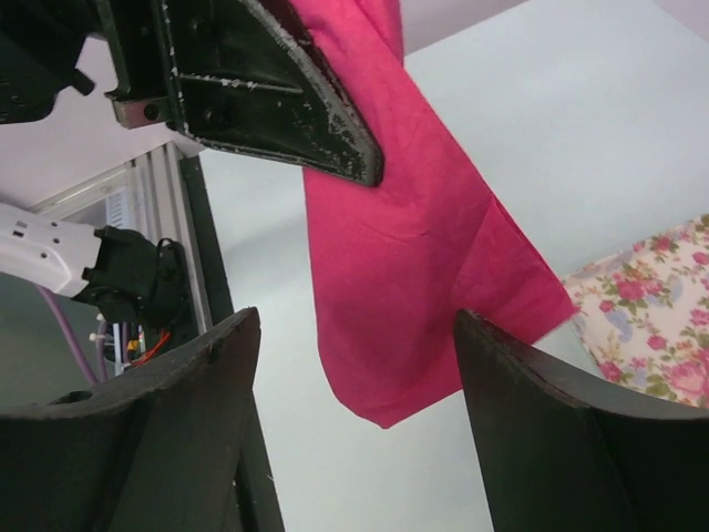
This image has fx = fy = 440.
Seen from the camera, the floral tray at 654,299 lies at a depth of 433 millimetres.
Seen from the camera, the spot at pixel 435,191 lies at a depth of 125 millimetres.
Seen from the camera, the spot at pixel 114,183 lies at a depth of 714 millimetres.
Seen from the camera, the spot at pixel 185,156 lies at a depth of 723 millimetres.
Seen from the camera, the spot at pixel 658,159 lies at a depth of 502 millimetres.
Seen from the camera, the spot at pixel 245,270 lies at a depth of 575 millimetres.
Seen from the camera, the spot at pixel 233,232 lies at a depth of 611 millimetres.
